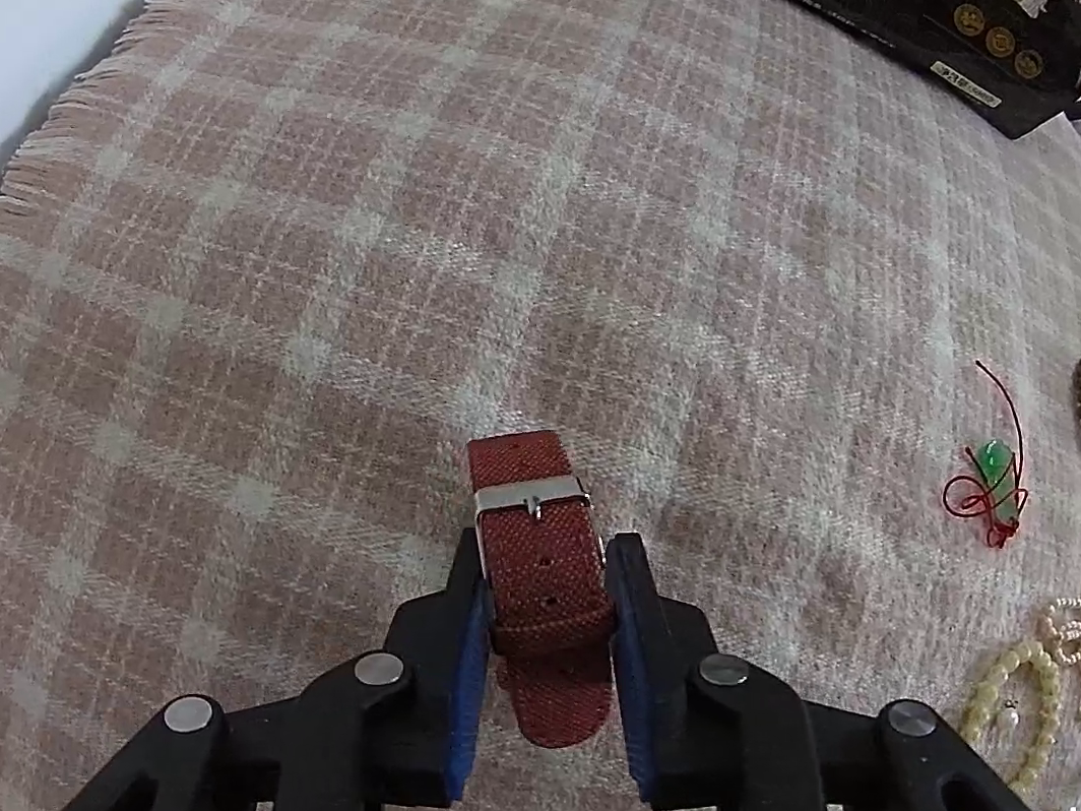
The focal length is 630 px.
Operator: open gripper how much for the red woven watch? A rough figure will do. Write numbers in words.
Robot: two centimetres
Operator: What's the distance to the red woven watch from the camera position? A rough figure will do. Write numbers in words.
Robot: ten centimetres
